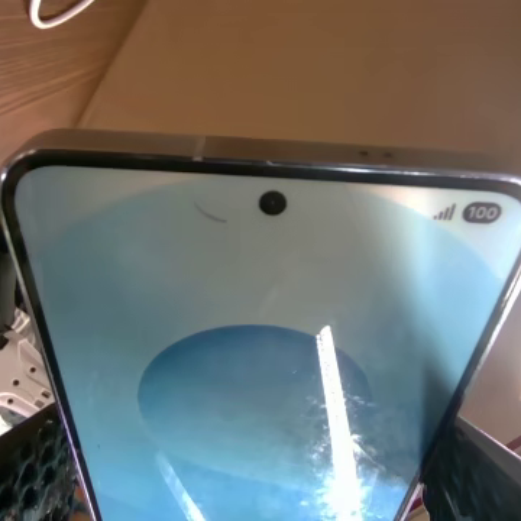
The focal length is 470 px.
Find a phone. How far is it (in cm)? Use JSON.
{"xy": [272, 281], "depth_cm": 7.2}
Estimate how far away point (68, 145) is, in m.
0.063
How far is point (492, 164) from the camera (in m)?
0.065
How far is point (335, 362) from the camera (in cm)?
8.1
